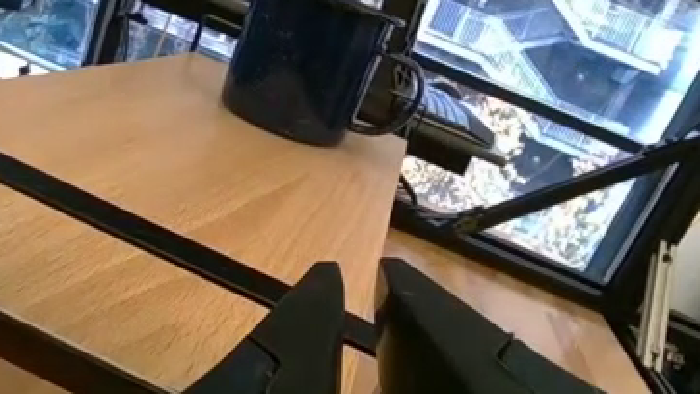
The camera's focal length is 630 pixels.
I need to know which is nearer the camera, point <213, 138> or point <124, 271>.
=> point <124, 271>
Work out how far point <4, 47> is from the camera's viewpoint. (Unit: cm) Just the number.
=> 303.5
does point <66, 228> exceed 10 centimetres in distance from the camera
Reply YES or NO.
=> YES.
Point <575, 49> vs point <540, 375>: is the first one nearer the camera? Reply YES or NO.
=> NO.
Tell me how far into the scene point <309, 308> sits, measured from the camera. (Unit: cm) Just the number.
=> 8.5
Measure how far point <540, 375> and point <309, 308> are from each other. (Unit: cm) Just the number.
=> 3.1
